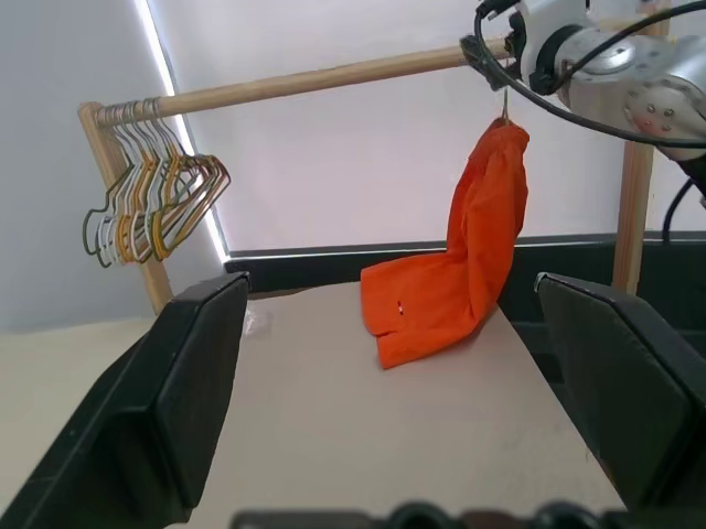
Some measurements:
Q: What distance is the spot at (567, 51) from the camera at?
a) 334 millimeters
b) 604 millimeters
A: a
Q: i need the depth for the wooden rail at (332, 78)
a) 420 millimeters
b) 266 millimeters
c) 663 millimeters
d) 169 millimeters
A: c
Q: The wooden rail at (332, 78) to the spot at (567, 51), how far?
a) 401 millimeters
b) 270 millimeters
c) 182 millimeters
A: a
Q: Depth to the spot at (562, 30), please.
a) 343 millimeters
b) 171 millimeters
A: a
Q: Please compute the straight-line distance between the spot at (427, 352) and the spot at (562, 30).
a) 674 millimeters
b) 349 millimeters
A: b
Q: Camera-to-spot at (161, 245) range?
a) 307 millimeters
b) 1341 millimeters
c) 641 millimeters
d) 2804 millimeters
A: c
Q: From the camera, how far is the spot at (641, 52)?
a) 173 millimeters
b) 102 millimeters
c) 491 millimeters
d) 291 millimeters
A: d
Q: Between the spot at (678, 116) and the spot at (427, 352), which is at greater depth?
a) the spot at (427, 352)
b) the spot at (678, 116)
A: a
